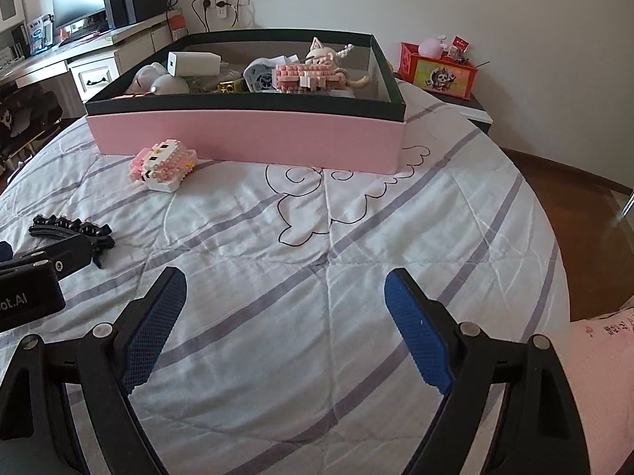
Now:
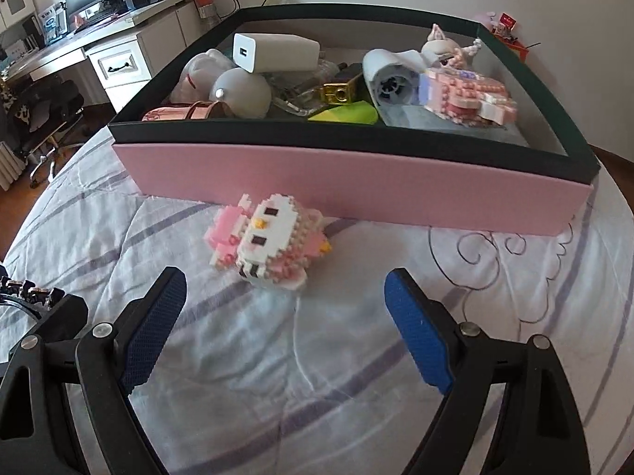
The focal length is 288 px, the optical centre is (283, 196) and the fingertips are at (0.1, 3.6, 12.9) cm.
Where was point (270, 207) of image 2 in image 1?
[164, 145]
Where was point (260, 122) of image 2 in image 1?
[170, 95]
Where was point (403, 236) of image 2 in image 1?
[250, 166]
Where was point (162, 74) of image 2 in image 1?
[121, 78]
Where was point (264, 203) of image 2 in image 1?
[162, 143]
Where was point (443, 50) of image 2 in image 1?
[319, 55]
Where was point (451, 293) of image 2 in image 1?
[272, 197]
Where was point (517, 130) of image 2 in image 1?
[352, 94]
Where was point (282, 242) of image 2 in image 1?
[164, 158]
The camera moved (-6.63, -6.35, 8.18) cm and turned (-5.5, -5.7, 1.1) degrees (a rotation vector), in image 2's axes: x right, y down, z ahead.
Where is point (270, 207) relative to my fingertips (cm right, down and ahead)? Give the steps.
Match in image 1: (164, 145)
Lens distortion: small
With the camera's turn undone = (164, 145) rotated by (5.5, 5.7, -1.1) degrees = (193, 120)
Parallax in y = 120 - 207 = -87 px
Pixels from centre = 120 - 196 = -76 px
Depth = (focal length × move down - pixels from centre × move ahead) / parallax = (288 × (-6.35) - (-76) × 8.18) / (-87) = (-1828.8 - (-621.68)) / (-87) = -1207.12 / (-87) = 13.9 cm
Right of the camera = (x - centre x) × depth / focal length = (270 - 283) × 13.9 / 288 = -0.6 cm
Down from the camera = (y - centre y) × depth / focal length = (207 - 196) × 13.9 / 288 = 0.5 cm
Offset = (right, down, depth) - fingertips = (-0.6, 0.5, 13.9) - (0.1, 3.6, 12.9) = (-0.7, -3.1, 1.0) cm
Is that point where the fingertips would close? no
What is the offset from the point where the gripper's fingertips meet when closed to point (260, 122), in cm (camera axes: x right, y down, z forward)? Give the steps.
Match in image 1: (170, 95)
Lens distortion: too large to triangulate
Depth by eye ≈ 11.7 cm
Right of the camera = (x - centre x) × depth / focal length = (260 - 283) × 11.7 / 288 = -0.9 cm
Down from the camera = (y - centre y) × depth / focal length = (122 - 196) × 11.7 / 288 = -3.0 cm
Offset = (right, down, depth) - fingertips = (-0.9, -3.0, 11.7) - (0.1, 3.6, 12.9) = (-1.0, -6.6, -1.2) cm
Is that point where the fingertips would close? no
